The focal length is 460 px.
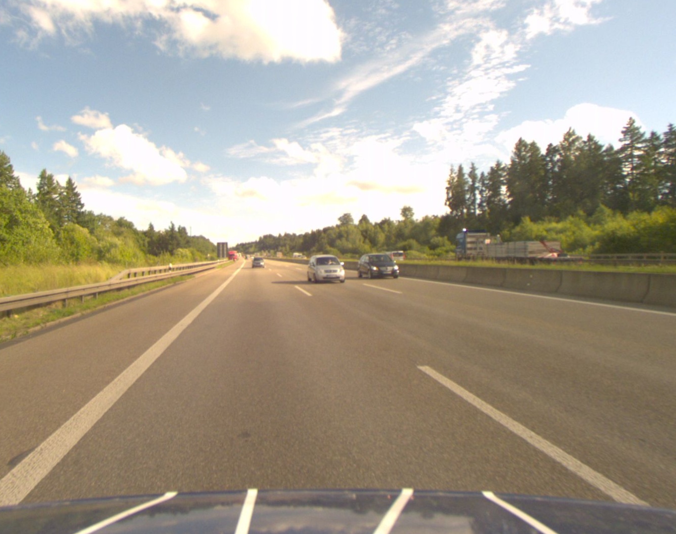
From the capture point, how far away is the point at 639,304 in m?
14.3

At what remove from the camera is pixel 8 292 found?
1539 cm

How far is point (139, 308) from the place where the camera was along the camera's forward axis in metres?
14.7

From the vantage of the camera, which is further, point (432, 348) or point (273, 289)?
point (273, 289)

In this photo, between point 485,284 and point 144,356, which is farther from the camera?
point 485,284

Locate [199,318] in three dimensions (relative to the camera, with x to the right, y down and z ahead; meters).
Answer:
(-3.93, 1.42, 12.16)

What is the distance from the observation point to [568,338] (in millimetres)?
9374

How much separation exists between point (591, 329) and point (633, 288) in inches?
208

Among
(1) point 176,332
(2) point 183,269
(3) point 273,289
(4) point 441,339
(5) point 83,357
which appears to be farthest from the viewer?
(2) point 183,269

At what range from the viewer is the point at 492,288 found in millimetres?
20774

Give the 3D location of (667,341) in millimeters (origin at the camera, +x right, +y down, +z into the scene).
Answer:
(5451, 1270, 9148)

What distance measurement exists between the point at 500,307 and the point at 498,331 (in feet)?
14.2

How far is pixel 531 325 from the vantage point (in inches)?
431

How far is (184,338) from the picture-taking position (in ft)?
30.1

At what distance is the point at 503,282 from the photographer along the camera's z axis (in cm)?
2110

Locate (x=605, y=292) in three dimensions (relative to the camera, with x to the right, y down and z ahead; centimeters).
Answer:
(776, 76, 1569)

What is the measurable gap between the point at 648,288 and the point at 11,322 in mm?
16635

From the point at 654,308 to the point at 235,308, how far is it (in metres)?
11.4

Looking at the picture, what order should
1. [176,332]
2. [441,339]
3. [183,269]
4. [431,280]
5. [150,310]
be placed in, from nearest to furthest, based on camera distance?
[441,339] < [176,332] < [150,310] < [431,280] < [183,269]

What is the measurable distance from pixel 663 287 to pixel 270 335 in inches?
419

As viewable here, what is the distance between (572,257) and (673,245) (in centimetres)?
1034

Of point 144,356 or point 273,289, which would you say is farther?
point 273,289

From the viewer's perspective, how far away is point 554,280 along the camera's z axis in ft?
59.5
